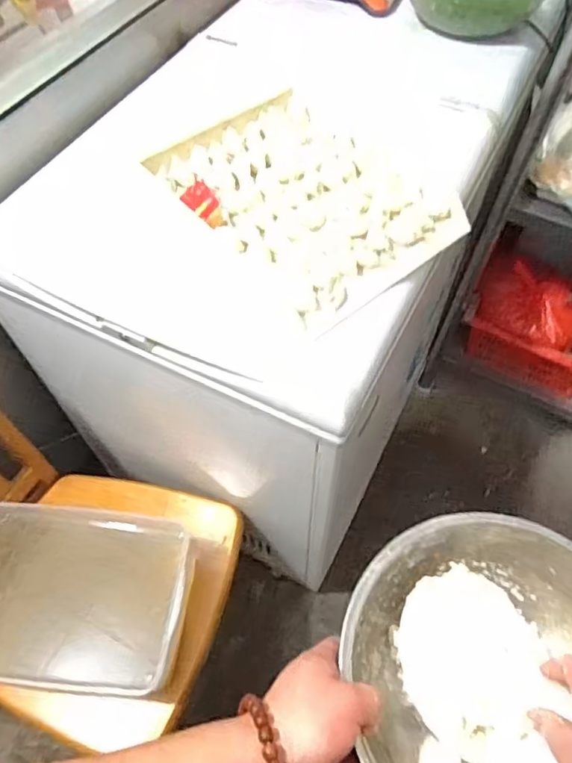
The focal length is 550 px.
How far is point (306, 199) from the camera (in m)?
0.743
